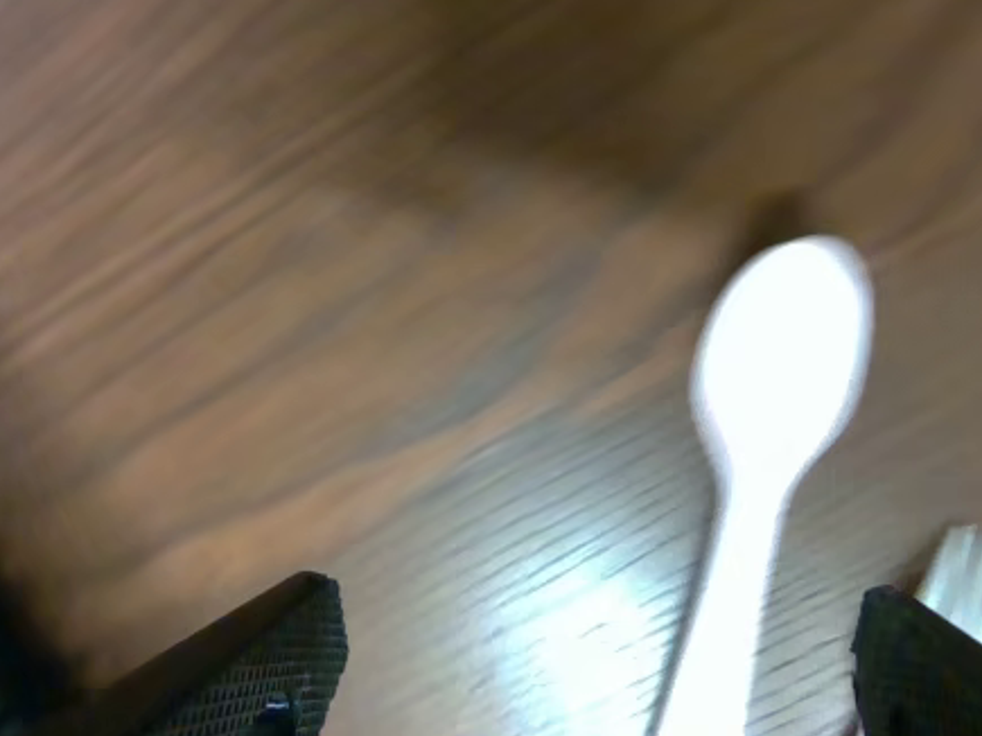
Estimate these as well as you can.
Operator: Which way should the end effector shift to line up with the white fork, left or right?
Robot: right
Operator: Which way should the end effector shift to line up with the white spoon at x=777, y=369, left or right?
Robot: right
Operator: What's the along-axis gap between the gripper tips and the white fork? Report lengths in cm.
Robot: 7.0 cm
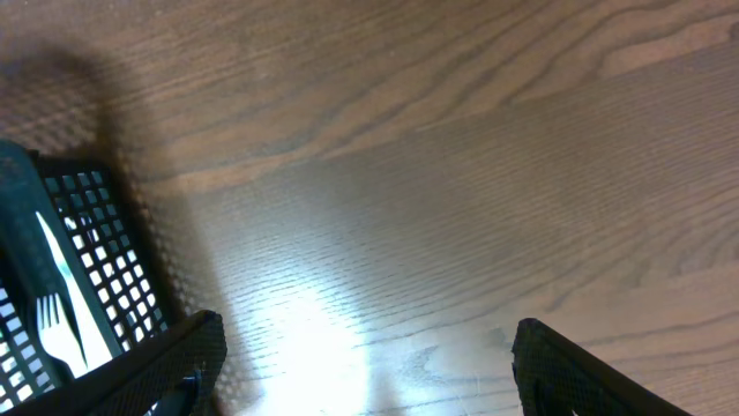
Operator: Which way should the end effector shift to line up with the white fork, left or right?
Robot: left
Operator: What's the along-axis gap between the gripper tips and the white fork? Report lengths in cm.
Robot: 15.2 cm
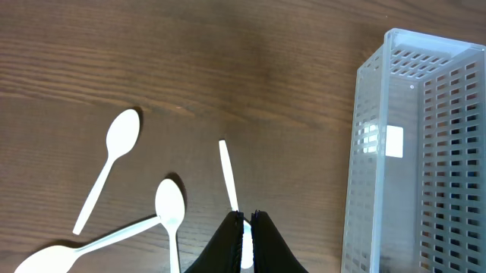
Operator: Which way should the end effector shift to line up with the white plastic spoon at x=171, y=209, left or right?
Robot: left
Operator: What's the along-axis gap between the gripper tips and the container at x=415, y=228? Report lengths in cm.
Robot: 17.8 cm
